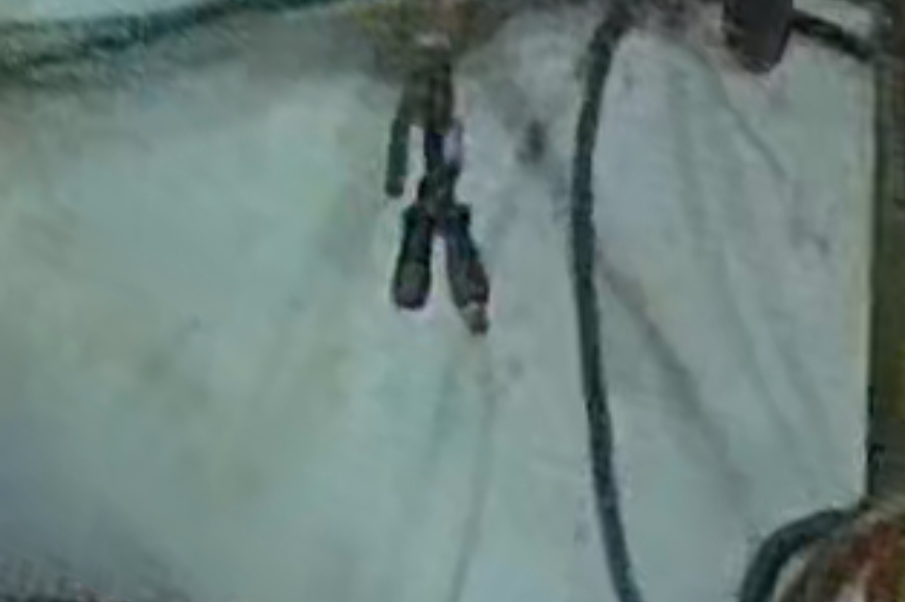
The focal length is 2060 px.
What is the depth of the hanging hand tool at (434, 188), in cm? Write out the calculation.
Opposite edges: (441, 43), (454, 305)
True span across the line of sight: about 18.5 cm
Span in pixels = sqrt((454 - 441)^2 + (305 - 43)^2) = 262 px
Distance from the camera = focal length * true span / span in pixels = 2060 * 18.5 / 262 = 145.5 cm
